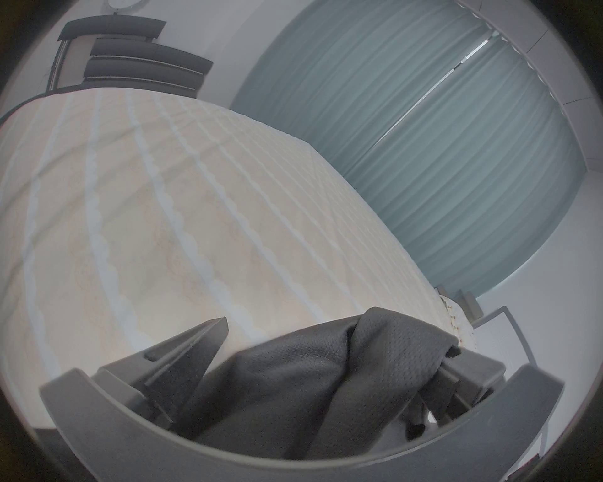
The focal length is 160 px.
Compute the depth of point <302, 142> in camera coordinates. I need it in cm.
It's 91.4 cm away.
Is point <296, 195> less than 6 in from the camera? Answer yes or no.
No
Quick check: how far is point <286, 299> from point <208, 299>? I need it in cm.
It comes to 8.1 cm.
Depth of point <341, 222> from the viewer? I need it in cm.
Estimated at 42.7 cm.
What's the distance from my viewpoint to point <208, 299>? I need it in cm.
About 12.0 cm from the camera.
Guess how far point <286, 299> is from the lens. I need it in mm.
About 171 mm from the camera.
